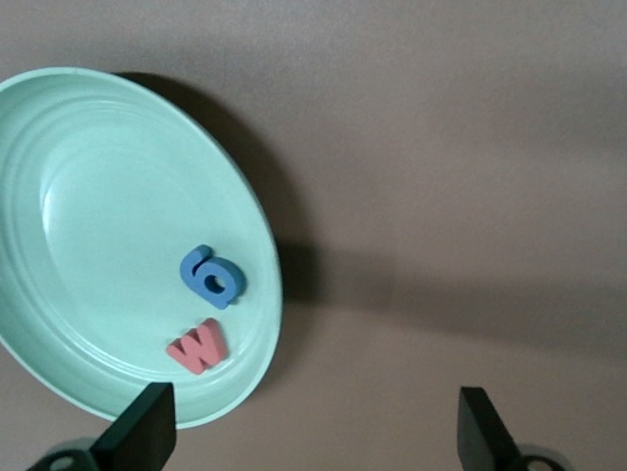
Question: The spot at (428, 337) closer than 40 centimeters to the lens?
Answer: yes

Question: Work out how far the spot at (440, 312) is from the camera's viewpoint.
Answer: approximately 23.4 centimeters

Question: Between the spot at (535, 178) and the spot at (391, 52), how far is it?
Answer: approximately 8.2 centimeters

